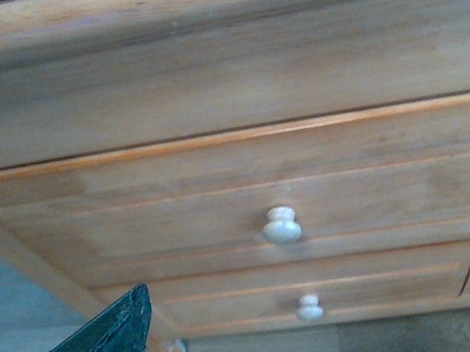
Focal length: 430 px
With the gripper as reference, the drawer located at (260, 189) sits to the left.
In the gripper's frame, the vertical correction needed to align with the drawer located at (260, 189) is 5.5cm down.
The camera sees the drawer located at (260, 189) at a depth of 26.1cm.
